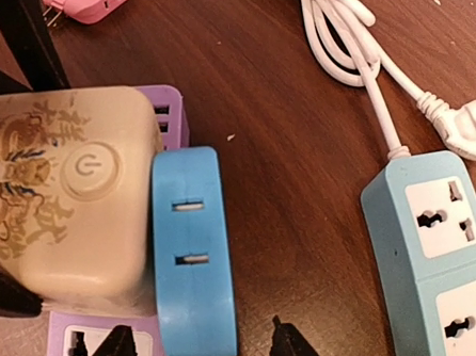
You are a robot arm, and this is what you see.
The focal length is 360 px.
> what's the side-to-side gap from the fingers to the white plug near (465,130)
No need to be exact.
Probably 15 cm right.
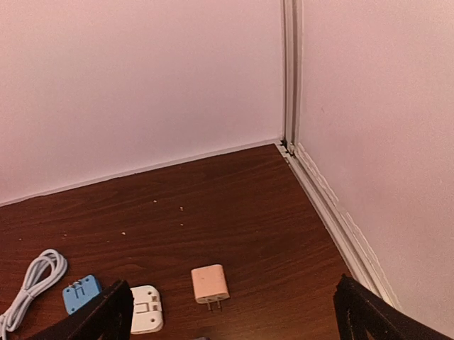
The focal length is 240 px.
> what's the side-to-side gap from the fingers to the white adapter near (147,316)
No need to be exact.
Probably 11 cm left.
